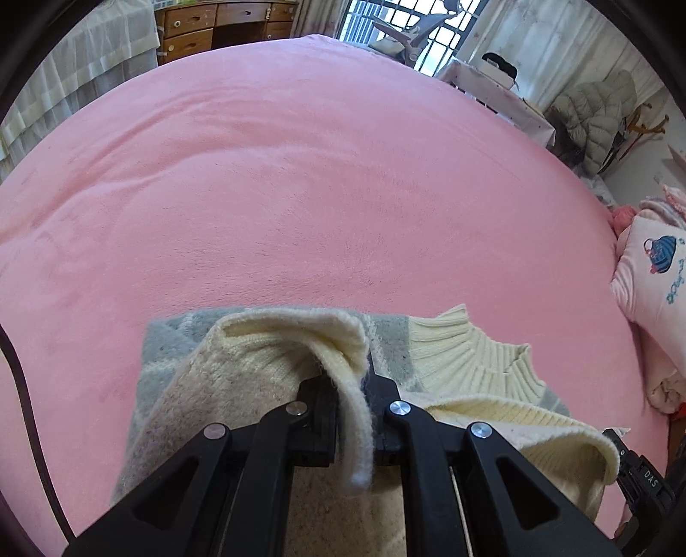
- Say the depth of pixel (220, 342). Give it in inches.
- It's about 4.5 in away.
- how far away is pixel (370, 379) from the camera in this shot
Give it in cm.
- 9.7 cm from the camera.
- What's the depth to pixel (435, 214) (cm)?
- Somewhere near 27.0 cm.
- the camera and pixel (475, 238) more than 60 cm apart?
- no
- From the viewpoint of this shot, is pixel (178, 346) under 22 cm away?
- yes
